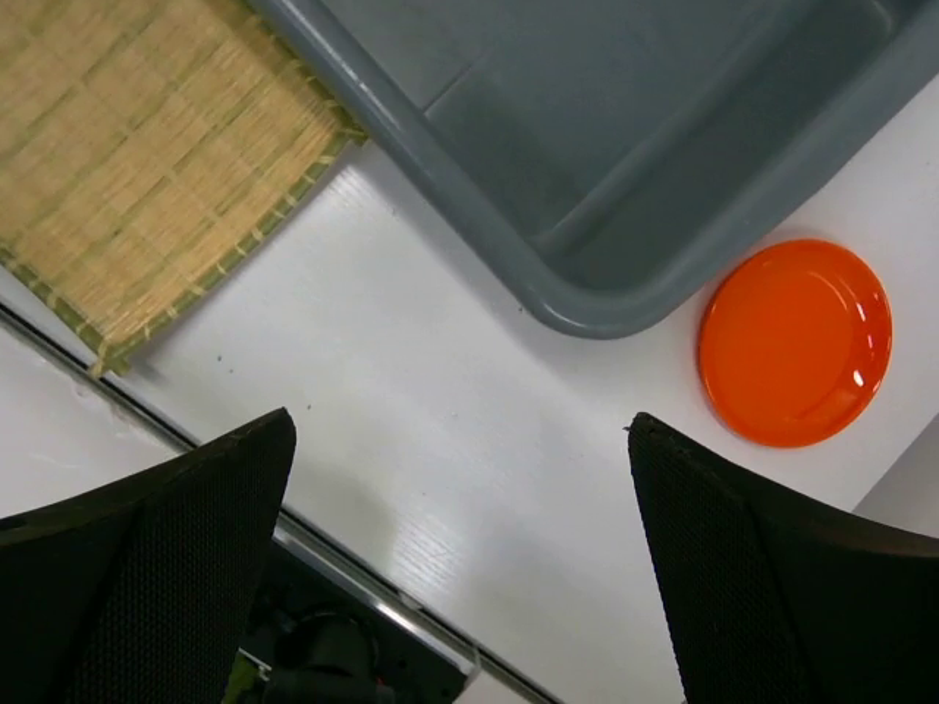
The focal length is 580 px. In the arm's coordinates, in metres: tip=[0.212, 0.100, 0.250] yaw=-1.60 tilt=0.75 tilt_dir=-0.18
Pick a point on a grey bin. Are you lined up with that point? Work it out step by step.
Grey bin: at (608, 145)
Where the gripper would land if lowered straight down: (425, 329)
Error right in the picture ≈ 0.122 m
Error up in the picture ≈ 0.123 m
Picture right, in the arm's axes = (cos(yaw), sin(yaw)) = (cos(-1.60), sin(-1.60)) = (-0.029, -1.000)
Picture up, in the arm's axes = (-sin(yaw), cos(yaw)) = (1.000, -0.029)
Move = error right · picture right + error up · picture up = 0.122 · (-0.029, -1.000) + 0.123 · (1.000, -0.029) = (0.119, -0.126) m
New position = tip + move = (0.212, 0.100) + (0.119, -0.126) = (0.331, -0.026) m
Distance to move = √(0.119² + (-0.126)²) = 0.173 m
Lined up (within 0.02 m)? 0.173 ≥ 0.02, so no
